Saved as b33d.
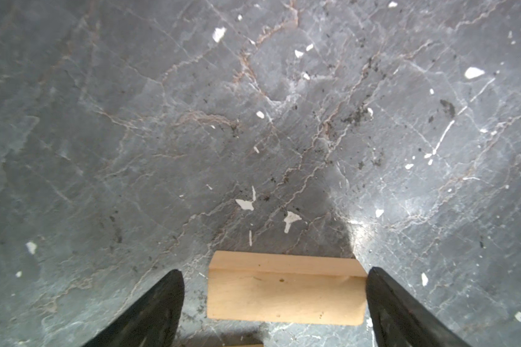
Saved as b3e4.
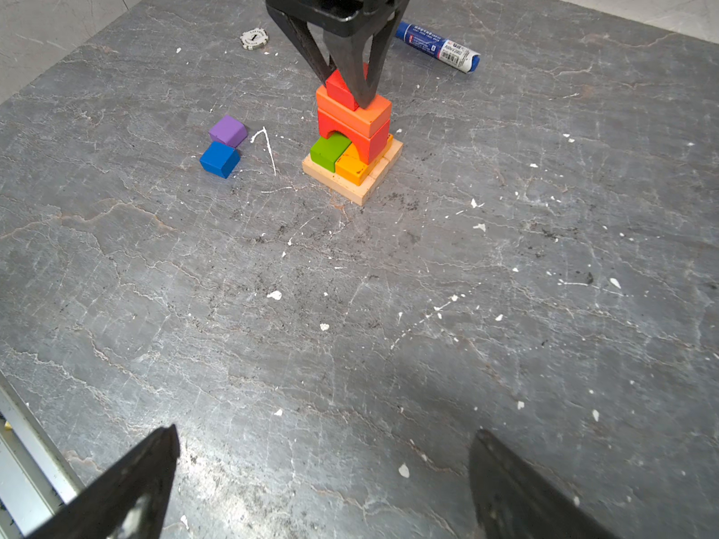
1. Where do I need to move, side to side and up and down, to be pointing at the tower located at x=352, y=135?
right: 3 centimetres and up: 7 centimetres
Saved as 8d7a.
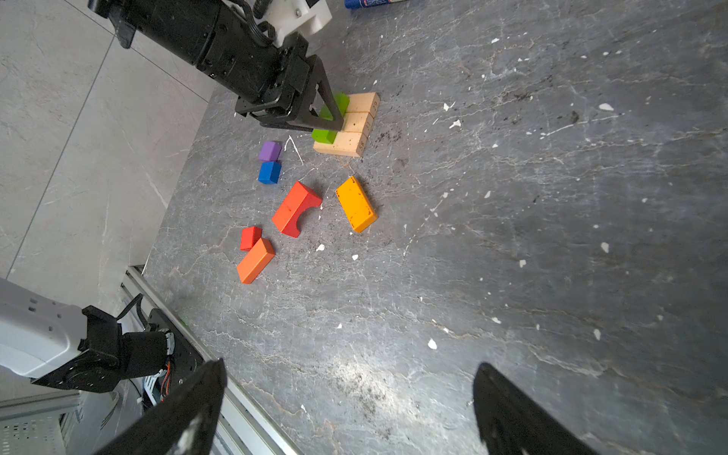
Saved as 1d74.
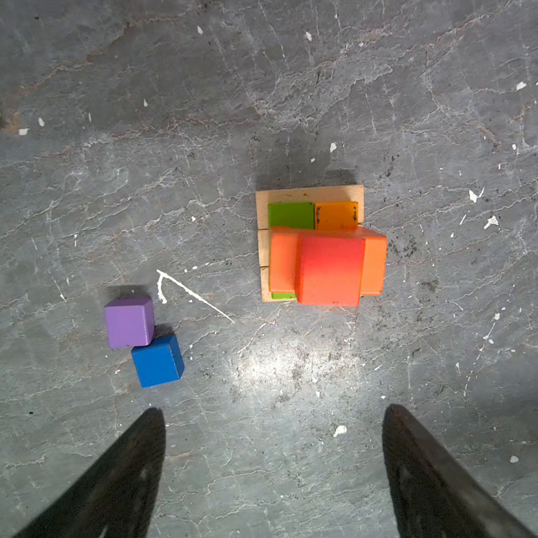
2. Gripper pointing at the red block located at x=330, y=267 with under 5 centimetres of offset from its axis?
yes
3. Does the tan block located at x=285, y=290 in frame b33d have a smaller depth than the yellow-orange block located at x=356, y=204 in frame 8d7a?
yes
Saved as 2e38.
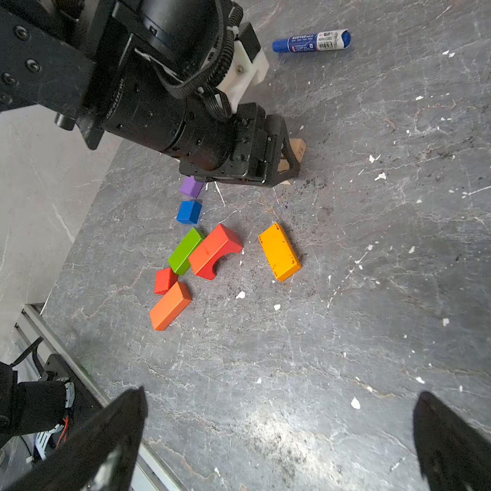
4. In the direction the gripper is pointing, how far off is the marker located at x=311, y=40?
40 centimetres
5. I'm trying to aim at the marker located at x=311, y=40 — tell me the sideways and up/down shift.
right: 5 centimetres and up: 15 centimetres
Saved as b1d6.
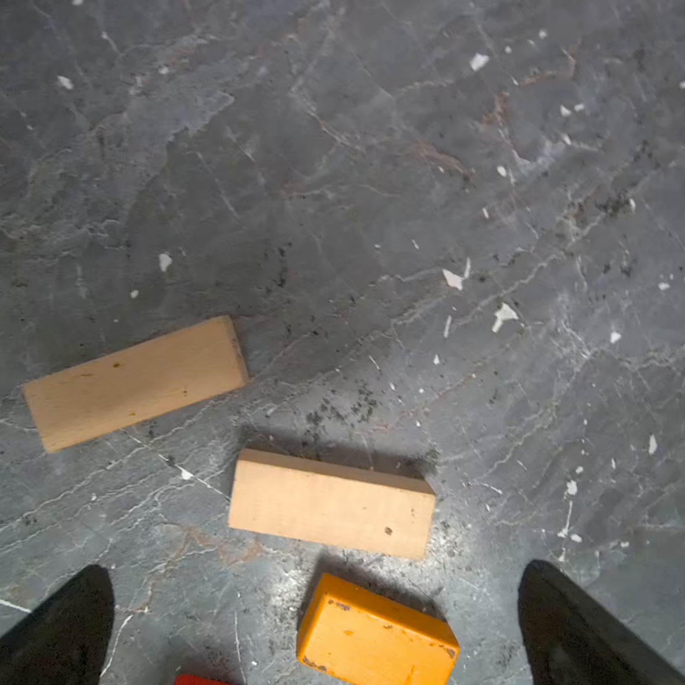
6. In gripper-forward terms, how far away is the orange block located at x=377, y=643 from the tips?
4 centimetres
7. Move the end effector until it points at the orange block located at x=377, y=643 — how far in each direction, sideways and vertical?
right: 2 centimetres and down: 8 centimetres
